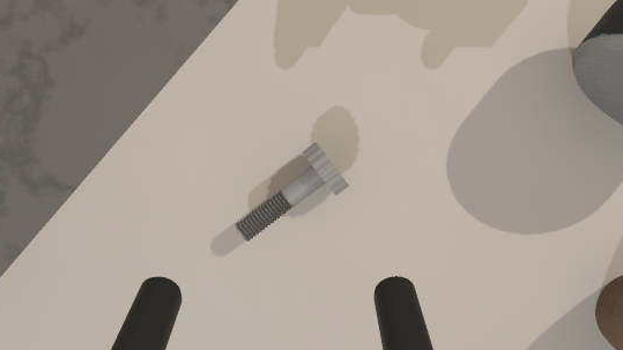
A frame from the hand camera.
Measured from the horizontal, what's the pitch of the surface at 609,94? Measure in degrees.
90 deg.

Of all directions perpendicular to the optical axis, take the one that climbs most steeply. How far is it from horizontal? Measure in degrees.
5 deg.

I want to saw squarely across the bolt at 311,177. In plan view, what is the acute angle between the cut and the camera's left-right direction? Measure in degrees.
56 deg.

